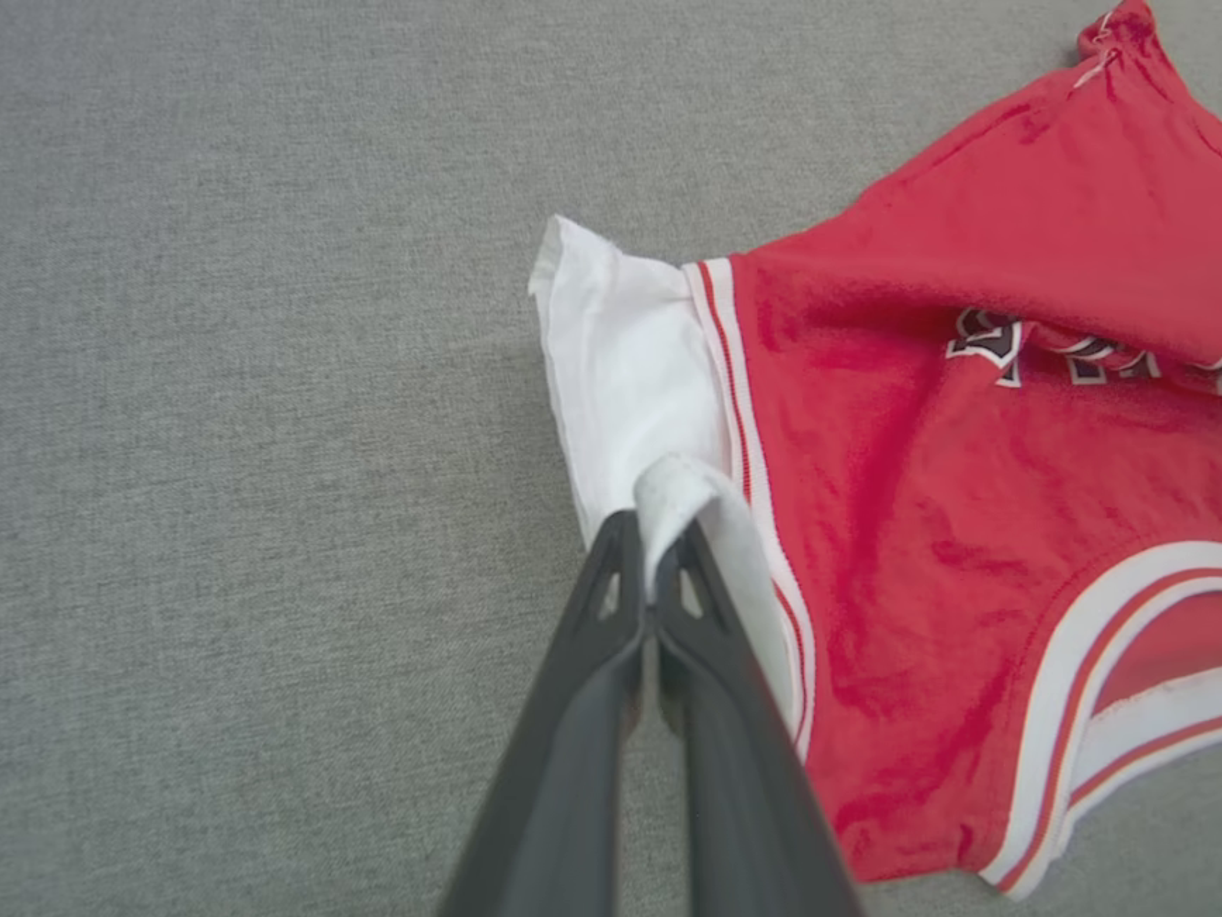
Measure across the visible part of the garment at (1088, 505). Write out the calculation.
Real size ~ 22.9 cm
Endpoints: (946, 136), (1184, 754)
Size in pixels = sqrt((1184 - 946)**2 + (754 - 136)**2) = 662 px
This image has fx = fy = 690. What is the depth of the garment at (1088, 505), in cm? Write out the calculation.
Distance = focal length * real size / size in pixels = 690 * 22.9 / 662 = 23.9 cm
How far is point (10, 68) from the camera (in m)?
0.22
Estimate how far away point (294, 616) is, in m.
0.17
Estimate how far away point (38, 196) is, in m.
0.20
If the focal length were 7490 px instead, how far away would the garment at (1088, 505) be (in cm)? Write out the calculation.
Distance = focal length * real size / size in pixels = 7490 * 22.9 / 662 = 259.1 cm
